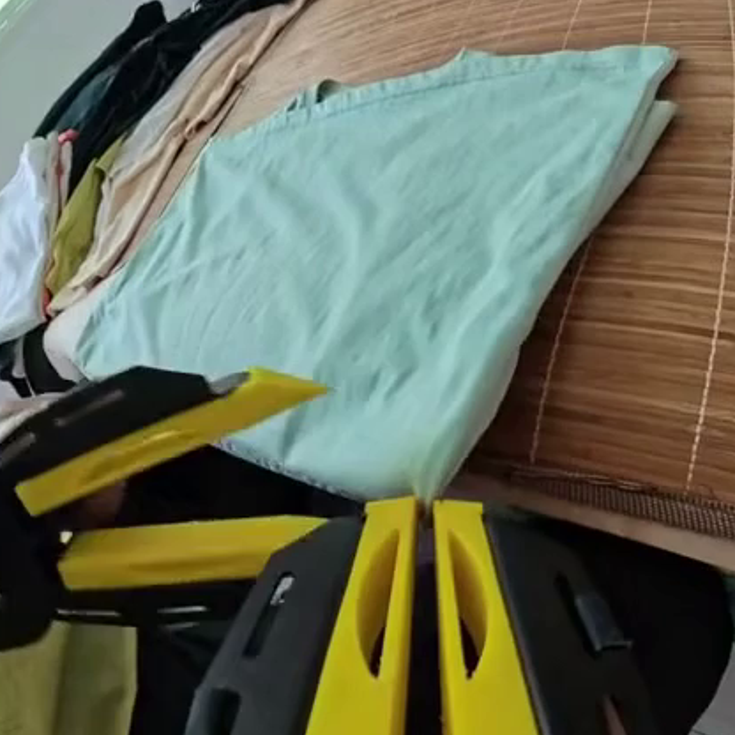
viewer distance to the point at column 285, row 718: 5.8 cm
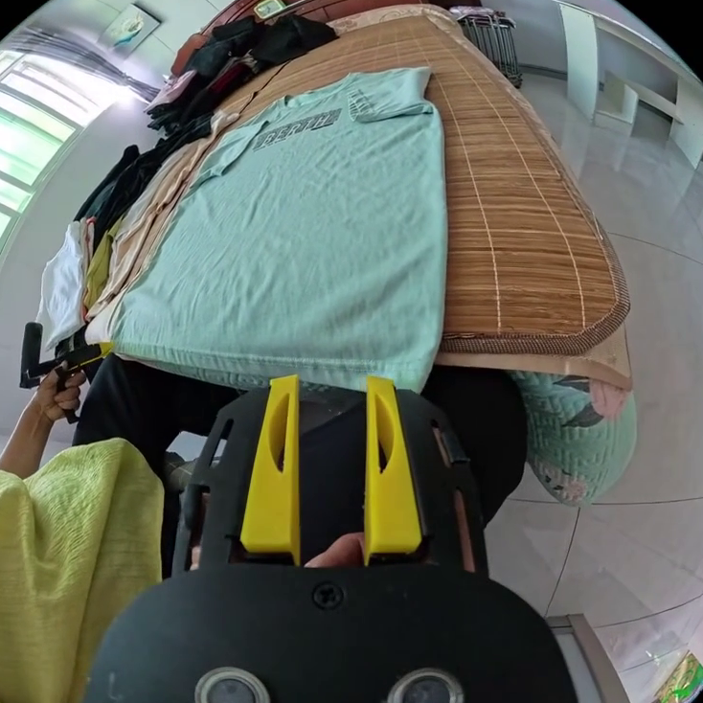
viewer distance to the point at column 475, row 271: 20.2 cm
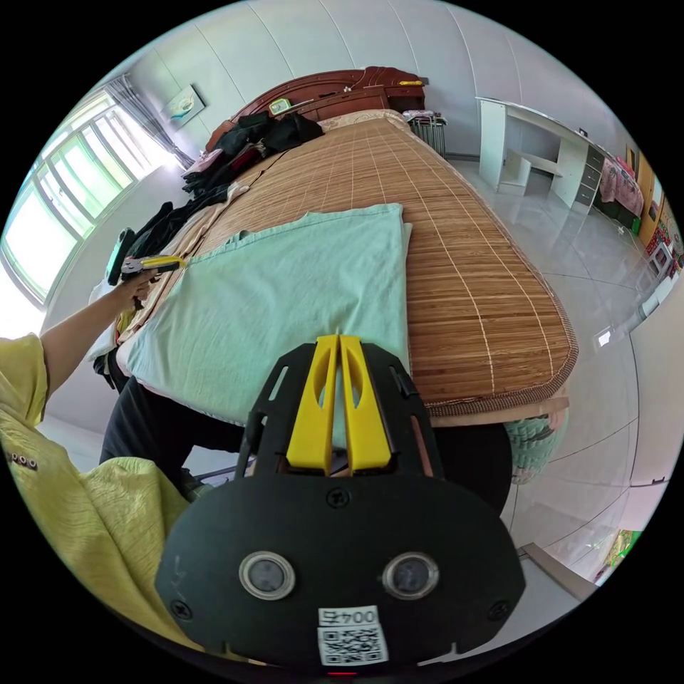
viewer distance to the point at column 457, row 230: 24.5 cm
